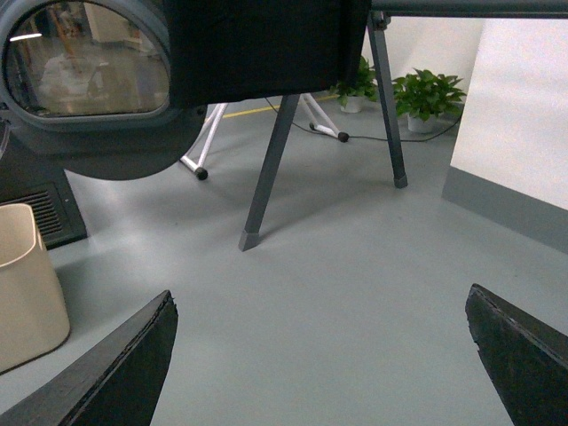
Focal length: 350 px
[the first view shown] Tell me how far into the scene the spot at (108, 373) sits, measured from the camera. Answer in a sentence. In camera coordinates, the spot at (108, 373) has a depth of 6.9 cm.
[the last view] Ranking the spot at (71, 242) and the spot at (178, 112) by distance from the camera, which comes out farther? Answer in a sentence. Between the spot at (71, 242) and the spot at (178, 112), the object deeper in the scene is the spot at (71, 242).
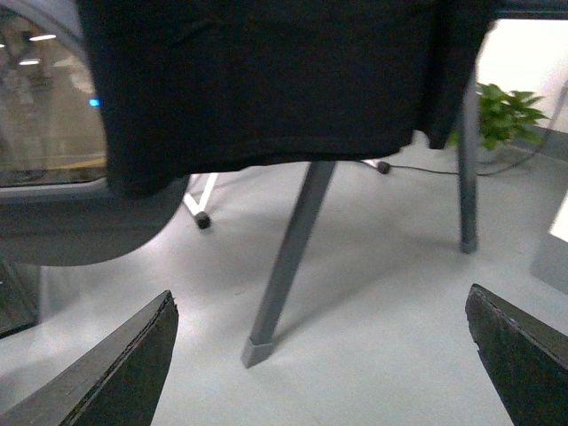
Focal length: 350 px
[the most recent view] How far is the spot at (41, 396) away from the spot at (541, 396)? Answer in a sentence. As the crow flies, the spot at (41, 396) to the spot at (541, 396) is 9.9 cm.
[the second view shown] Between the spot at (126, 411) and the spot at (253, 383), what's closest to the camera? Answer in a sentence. Depth-wise, of the spot at (126, 411) and the spot at (253, 383), the nearer is the spot at (126, 411).
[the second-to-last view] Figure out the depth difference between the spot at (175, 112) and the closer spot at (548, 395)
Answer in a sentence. Relative to the spot at (548, 395), the spot at (175, 112) is further back by 65.8 cm.
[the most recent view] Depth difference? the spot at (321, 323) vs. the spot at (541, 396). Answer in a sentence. The difference in camera distance, the spot at (321, 323) minus the spot at (541, 396), is 70.3 cm.
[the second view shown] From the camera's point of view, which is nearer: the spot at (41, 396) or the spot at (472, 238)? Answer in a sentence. Looking at the spot at (41, 396) and the spot at (472, 238), the camera sits closer to the spot at (41, 396).
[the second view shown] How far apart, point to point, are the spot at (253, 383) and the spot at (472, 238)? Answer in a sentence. The spot at (253, 383) and the spot at (472, 238) sit about 68.1 cm from each other.
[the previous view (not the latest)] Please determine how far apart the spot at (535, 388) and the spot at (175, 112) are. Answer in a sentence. The spot at (175, 112) lies at a distance from the spot at (535, 388) of about 75.7 cm.
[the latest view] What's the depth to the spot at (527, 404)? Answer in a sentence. The depth of the spot at (527, 404) is 7.9 cm.
